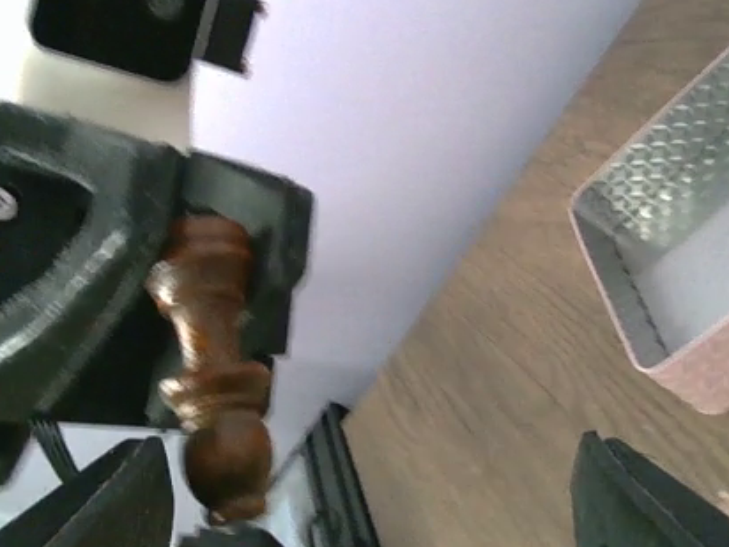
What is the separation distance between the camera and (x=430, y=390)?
61.6 cm

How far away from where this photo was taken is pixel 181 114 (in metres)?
0.181

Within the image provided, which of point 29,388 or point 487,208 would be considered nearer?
point 29,388

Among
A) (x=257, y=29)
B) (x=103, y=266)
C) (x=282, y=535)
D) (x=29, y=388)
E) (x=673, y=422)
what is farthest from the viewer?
(x=282, y=535)

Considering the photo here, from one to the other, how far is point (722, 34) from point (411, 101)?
29.0cm

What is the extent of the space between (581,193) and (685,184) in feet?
0.223

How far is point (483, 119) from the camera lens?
2.342 ft

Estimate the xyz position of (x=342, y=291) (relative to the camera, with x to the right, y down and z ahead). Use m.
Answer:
(-0.024, 0.018, 0.745)

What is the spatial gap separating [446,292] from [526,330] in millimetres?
150

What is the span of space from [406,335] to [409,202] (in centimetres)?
13.9

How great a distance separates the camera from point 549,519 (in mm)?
423

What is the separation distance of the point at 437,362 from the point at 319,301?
171mm

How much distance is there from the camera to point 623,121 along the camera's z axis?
56.4 centimetres

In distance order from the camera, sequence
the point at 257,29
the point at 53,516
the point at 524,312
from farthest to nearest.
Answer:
the point at 257,29, the point at 524,312, the point at 53,516

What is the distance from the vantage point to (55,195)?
14.5 centimetres

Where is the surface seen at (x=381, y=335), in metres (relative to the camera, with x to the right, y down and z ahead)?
(0.018, 0.068, 0.770)

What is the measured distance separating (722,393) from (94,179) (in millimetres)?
336

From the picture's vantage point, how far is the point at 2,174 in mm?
143

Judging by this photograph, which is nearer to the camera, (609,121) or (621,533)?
(621,533)

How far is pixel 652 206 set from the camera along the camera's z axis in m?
0.474

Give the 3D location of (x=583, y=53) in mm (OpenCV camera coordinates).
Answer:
(230, -231, 712)

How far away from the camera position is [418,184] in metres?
0.723

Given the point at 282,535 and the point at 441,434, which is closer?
the point at 441,434
